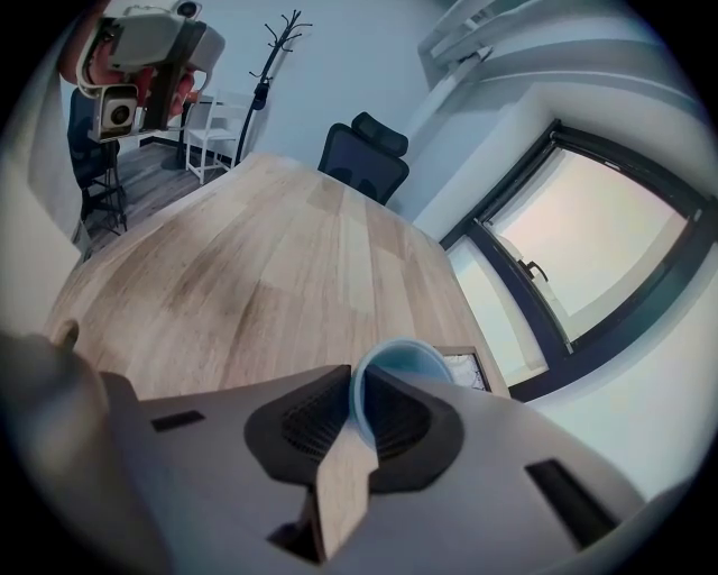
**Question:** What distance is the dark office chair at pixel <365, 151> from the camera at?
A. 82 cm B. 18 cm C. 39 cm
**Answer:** A.

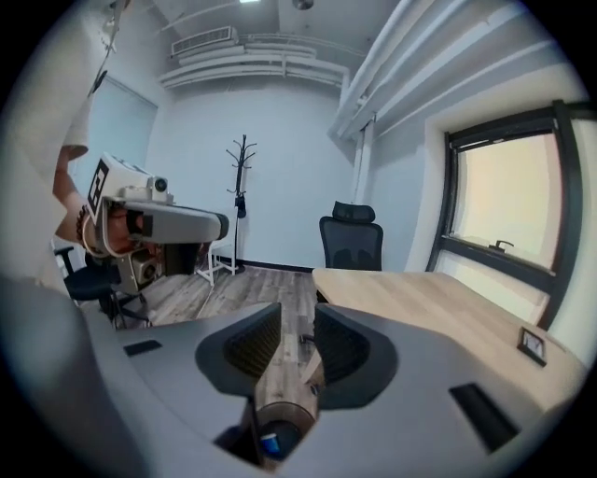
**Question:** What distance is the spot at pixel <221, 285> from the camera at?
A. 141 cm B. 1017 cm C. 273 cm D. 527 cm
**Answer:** A.

